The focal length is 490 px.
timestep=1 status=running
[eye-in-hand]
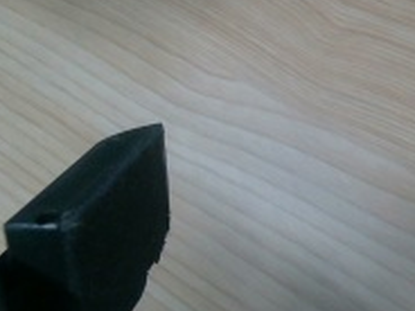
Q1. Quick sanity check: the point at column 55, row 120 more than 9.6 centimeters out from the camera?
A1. yes

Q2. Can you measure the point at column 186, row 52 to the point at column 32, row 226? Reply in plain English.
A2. As the crow flies, the point at column 186, row 52 to the point at column 32, row 226 is 14.6 centimeters.

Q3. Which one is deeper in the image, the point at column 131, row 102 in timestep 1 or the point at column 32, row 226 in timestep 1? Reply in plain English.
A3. Of the point at column 32, row 226 in timestep 1 and the point at column 131, row 102 in timestep 1, the more distant from the viewpoint is the point at column 131, row 102 in timestep 1.

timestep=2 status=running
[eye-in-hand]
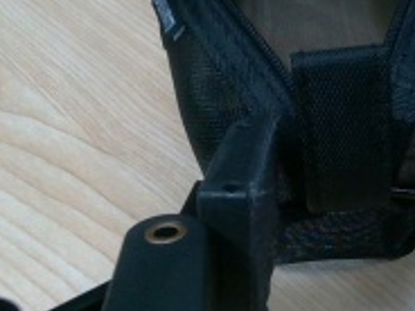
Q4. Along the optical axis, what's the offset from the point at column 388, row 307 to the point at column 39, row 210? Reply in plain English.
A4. Compared with the point at column 388, row 307, the point at column 39, row 210 is farther from the lens by 4.7 centimeters.

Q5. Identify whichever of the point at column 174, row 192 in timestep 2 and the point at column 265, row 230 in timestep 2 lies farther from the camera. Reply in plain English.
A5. When the point at column 174, row 192 in timestep 2 and the point at column 265, row 230 in timestep 2 are compared by camera distance, the farther is the point at column 174, row 192 in timestep 2.

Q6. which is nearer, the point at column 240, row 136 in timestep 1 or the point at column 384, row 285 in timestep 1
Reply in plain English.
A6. Comparing the point at column 240, row 136 in timestep 1 and the point at column 384, row 285 in timestep 1, the smaller distance from the camera belongs to the point at column 384, row 285 in timestep 1.

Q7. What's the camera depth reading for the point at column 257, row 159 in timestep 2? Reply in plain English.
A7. The camera depth at the point at column 257, row 159 in timestep 2 is 7.9 centimeters.

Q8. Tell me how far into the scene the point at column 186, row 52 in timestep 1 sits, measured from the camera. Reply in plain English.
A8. The distance from the camera to the point at column 186, row 52 in timestep 1 is 20.4 centimeters.

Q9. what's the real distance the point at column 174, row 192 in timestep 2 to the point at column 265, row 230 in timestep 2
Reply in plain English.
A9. The straight-line distance between the point at column 174, row 192 in timestep 2 and the point at column 265, row 230 in timestep 2 is 10.2 centimeters.

